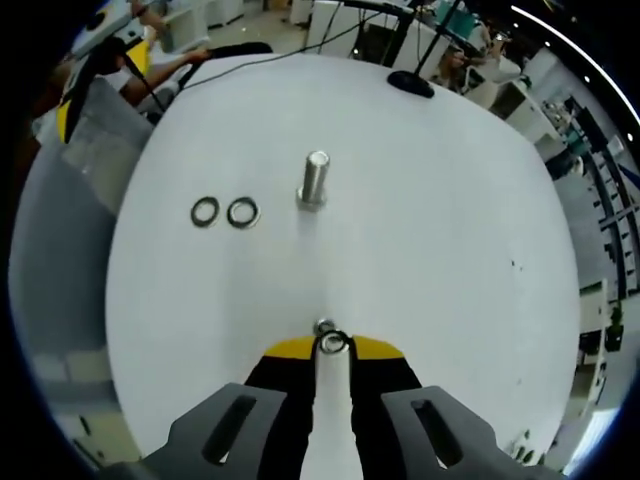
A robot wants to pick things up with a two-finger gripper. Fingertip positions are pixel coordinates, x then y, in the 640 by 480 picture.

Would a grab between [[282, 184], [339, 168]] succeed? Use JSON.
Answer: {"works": true}

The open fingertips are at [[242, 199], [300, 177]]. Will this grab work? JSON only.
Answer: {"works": false, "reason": "finger_hits_object"}

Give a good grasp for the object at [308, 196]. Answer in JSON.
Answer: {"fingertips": [[282, 179], [344, 185]]}

